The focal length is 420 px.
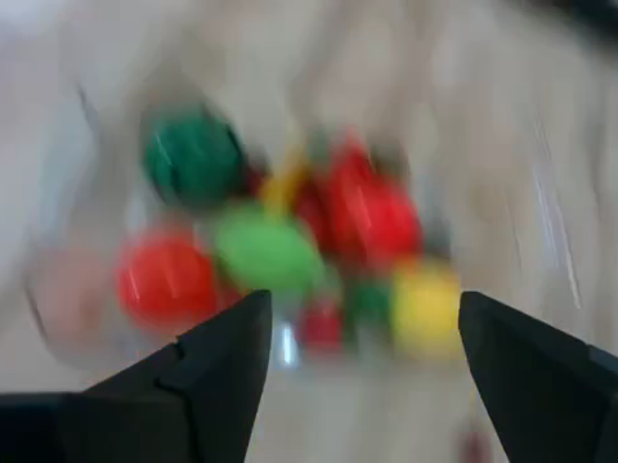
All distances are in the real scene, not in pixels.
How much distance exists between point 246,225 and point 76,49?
0.628 ft

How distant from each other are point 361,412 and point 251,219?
144 millimetres

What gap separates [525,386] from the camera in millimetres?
75

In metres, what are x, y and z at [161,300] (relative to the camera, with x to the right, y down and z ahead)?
(-0.077, 0.036, 0.223)

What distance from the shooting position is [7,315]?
243mm

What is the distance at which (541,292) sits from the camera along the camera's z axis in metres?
0.335

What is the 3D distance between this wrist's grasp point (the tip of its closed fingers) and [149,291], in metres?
0.151

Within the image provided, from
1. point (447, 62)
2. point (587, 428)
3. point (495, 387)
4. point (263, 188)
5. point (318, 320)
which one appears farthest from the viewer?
point (447, 62)

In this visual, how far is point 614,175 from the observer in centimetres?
40.3

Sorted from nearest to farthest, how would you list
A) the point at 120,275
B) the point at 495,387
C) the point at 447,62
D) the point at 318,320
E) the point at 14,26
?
the point at 495,387 < the point at 120,275 < the point at 318,320 < the point at 14,26 < the point at 447,62

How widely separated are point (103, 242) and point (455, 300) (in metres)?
0.227

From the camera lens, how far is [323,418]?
0.263 metres

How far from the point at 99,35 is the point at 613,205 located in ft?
1.553

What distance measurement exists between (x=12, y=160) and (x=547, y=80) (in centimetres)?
47.9

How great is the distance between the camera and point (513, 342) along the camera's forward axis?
7.8 centimetres

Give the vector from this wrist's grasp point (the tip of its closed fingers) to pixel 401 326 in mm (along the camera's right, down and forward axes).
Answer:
(42, 39, 148)

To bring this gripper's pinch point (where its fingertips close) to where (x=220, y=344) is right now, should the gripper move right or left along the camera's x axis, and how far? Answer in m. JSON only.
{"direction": "left", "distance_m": 0.031}

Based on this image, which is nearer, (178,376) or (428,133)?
(178,376)

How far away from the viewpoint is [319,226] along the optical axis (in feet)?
0.922

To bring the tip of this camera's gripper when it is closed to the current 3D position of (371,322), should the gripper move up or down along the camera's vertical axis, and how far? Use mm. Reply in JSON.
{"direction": "down", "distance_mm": 38}

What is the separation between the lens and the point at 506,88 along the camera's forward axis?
1.332ft

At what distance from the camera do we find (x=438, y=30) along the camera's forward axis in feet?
1.344

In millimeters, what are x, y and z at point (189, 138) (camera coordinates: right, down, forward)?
(-67, -53, 240)

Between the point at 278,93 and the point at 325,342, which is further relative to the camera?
the point at 278,93

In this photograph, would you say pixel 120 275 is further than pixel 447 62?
No

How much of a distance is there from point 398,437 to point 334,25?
1.126ft

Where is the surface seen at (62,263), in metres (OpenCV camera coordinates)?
(-0.149, 0.019, 0.259)
